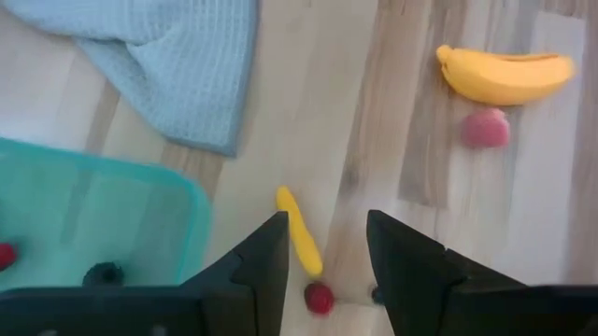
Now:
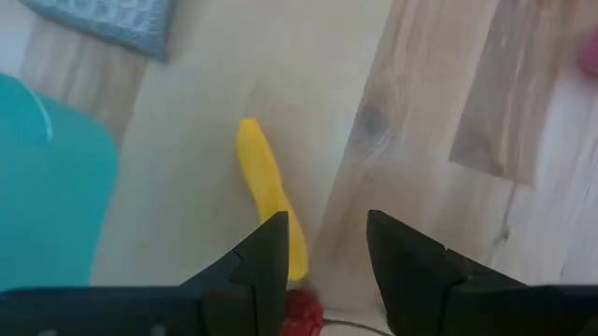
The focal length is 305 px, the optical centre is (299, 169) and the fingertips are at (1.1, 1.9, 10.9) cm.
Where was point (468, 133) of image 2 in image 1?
[406, 182]
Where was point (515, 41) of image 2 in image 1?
[424, 129]
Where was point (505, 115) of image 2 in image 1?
[425, 170]
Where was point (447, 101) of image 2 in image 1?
[391, 164]
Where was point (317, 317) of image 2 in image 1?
[330, 304]
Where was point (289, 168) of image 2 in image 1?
[306, 210]
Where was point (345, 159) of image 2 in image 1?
[337, 202]
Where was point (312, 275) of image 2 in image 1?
[325, 272]
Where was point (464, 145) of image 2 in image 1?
[404, 188]
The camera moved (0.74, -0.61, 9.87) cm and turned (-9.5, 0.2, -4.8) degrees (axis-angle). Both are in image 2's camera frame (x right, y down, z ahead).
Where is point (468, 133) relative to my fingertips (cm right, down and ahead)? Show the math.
In image 1: (406, 182)
Lens distortion: small
Without the rotation = (406, 182) rotated by (9.5, -0.2, 4.8) degrees = (406, 140)
Shift in x = 406 - 468 = -62 px
Pixels from centre = 406 - 299 = 107 px
Depth = (focal length * move right - pixels from centre * move ahead) / shift = (305 * 0.74 - 107 * 9.87) / (-62) = (225.7 - 1056.09) / (-62) = -830.39 / (-62) = 13.4 cm
Right of the camera = (x - centre x) * depth / focal length = (468 - 299) * 13.4 / 305 = 7.4 cm
Down from the camera = (y - centre y) * depth / focal length = (133 - 169) * 13.4 / 305 = -1.6 cm
From the fingertips = (right, down, depth) - fingertips = (7.4, -1.6, 13.4) - (1.1, 1.9, 10.9) = (6.3, -3.5, 2.5) cm
Between the fingers? no
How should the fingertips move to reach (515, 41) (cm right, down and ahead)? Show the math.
In image 1: (424, 129)
Lens distortion: small
Without the rotation = (424, 129) rotated by (9.5, -0.2, 4.8) degrees = (432, 87)
Shift in x = 432 - 515 = -83 px
Pixels from centre = 432 - 299 = 133 px
Depth = (focal length * move right - pixels from centre * move ahead) / shift = (305 * 0.74 - 133 * 9.87) / (-83) = (225.7 - 1312.71) / (-83) = -1087.01 / (-83) = 13.1 cm
Right of the camera ~ 9.4 cm
Down from the camera ~ -5.6 cm
From the fingertips = (right, down, depth) - fingertips = (9.4, -5.6, 13.1) - (1.1, 1.9, 10.9) = (8.3, -7.5, 2.2) cm
Between the fingers? no
